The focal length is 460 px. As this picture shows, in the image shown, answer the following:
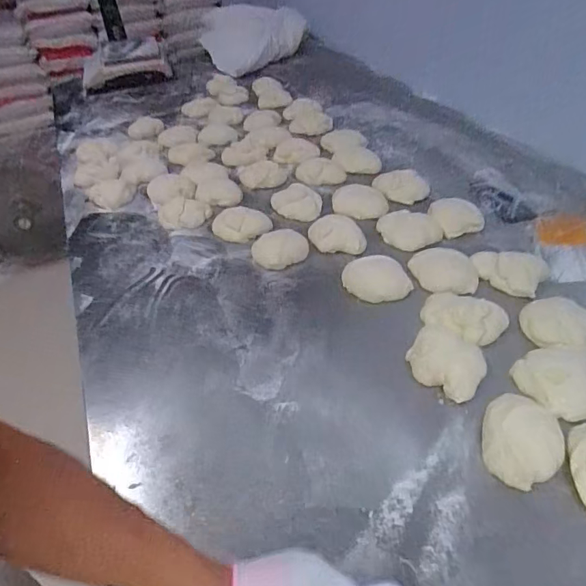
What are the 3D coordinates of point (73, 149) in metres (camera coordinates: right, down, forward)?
(-0.679, -0.442, 1.382)

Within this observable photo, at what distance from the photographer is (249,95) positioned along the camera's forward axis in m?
1.709

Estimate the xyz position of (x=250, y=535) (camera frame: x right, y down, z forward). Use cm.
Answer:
(-5.3, 30.2, 55.9)

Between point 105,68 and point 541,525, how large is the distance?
214.2 centimetres

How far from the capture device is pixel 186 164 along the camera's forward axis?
1299 mm

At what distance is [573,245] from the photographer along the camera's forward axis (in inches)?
37.55

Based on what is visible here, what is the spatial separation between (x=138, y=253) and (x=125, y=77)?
1.232 m

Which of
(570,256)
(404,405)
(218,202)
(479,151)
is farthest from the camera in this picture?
(479,151)

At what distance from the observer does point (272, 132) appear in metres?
1.389

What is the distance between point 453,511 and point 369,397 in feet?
0.618

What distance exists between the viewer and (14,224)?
91.68 inches

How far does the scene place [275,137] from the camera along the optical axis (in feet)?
4.518

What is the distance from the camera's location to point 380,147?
52.71 inches

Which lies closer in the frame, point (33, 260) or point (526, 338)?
point (526, 338)

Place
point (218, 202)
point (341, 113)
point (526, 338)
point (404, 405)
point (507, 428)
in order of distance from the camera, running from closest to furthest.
point (507, 428) → point (404, 405) → point (526, 338) → point (218, 202) → point (341, 113)

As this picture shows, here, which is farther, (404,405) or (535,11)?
(535,11)

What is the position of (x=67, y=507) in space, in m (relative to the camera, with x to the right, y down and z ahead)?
(-0.181, 0.172, 0.353)

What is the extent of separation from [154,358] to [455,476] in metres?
0.510

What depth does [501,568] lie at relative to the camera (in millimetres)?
522

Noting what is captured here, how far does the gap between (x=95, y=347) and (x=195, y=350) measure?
7.51 inches

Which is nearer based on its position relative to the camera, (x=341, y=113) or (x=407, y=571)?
(x=407, y=571)

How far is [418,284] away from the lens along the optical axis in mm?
897

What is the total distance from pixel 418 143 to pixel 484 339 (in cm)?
75.8
